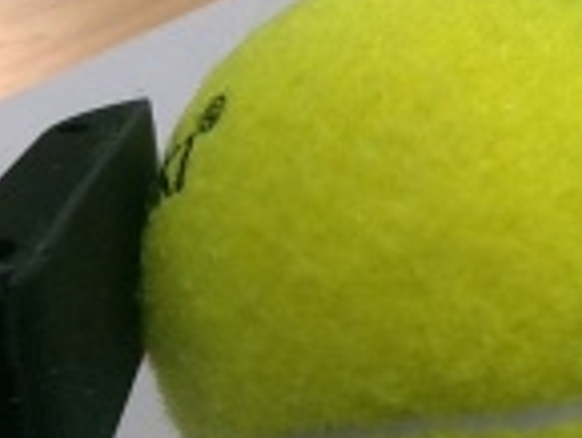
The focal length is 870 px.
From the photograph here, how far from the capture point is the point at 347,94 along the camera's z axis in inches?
3.33

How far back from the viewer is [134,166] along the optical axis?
0.344 feet

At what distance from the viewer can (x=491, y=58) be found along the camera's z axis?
8.3 centimetres

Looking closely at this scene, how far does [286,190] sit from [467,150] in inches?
0.71

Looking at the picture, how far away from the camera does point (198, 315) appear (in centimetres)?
9.2

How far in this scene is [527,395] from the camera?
7.7 centimetres

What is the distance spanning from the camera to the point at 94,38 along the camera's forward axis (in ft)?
1.506

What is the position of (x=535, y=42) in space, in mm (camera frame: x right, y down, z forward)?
(24, -18, 84)

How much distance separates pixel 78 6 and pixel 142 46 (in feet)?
0.266

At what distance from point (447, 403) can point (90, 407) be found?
3.7 cm

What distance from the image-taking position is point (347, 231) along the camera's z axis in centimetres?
8.1

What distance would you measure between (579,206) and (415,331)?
0.019 m

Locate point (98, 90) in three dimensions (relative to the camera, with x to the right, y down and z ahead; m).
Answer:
(-0.083, -0.056, 0.397)

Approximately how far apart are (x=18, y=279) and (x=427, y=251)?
3.6 centimetres

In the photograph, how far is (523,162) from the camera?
7.8 centimetres

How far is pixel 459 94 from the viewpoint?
81mm

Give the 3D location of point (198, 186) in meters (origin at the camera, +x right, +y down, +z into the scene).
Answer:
(-0.009, -0.003, 0.094)
